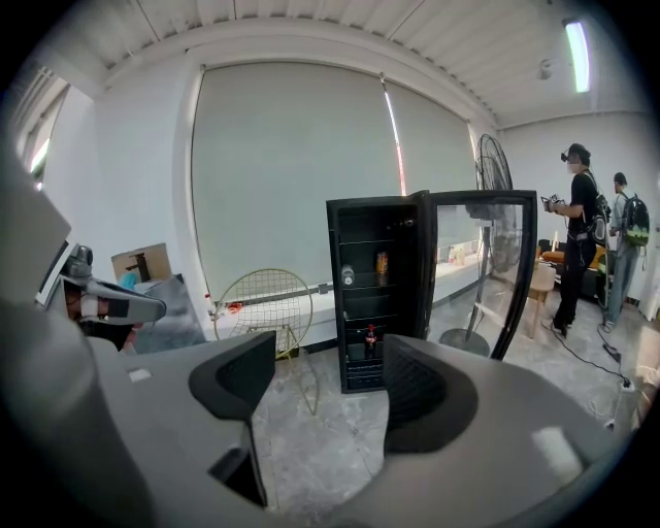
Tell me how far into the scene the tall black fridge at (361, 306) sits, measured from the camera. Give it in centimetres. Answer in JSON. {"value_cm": 99.0}
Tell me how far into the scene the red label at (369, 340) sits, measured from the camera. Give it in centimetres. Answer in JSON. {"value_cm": 82.5}
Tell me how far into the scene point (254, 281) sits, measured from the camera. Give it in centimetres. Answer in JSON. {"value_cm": 115.5}
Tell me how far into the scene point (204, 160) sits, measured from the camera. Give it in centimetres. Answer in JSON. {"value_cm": 84.8}
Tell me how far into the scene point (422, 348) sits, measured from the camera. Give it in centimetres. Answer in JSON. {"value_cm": 6.2}
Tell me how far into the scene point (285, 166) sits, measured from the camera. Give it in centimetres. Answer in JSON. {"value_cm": 102.0}
